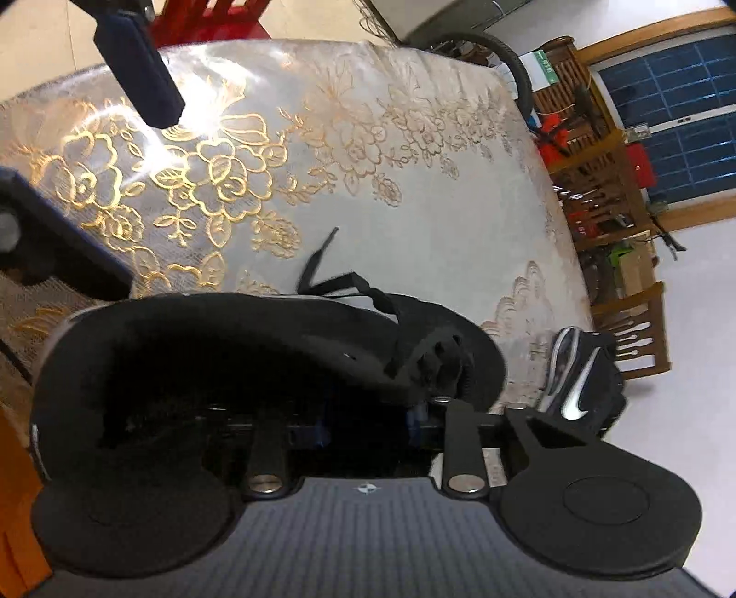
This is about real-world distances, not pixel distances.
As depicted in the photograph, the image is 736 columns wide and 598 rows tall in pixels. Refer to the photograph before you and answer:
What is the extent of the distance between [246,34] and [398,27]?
1428 mm

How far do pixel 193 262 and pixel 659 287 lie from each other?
1366 millimetres

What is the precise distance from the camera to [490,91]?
0.443 metres

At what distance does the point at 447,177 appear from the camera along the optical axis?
1.004 ft

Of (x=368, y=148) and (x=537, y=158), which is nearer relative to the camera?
(x=368, y=148)

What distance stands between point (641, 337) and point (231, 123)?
146.6 centimetres

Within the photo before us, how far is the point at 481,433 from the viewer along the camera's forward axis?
0.080 meters

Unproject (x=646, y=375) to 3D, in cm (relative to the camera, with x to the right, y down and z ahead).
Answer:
(113.7, 30.8, 102.3)

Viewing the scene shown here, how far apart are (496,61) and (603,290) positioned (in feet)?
4.188

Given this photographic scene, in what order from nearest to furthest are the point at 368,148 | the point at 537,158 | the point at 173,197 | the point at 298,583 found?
the point at 298,583 → the point at 173,197 → the point at 368,148 → the point at 537,158

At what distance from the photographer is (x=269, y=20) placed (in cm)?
107.5

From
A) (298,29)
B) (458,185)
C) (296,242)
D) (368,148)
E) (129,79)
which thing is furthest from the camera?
(298,29)

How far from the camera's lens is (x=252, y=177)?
0.583 ft

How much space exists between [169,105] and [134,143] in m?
0.072

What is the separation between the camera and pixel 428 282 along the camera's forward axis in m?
0.262

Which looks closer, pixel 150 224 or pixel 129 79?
pixel 129 79

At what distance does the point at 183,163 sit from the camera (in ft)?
0.497

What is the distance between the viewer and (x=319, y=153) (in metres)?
0.211

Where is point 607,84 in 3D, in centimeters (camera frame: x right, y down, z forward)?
(157.7, -141.2, 149.3)

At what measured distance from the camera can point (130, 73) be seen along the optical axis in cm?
6.7

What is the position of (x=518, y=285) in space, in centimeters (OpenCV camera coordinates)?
(17.5, -1.6, 37.0)

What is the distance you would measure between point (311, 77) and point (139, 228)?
16.9 centimetres
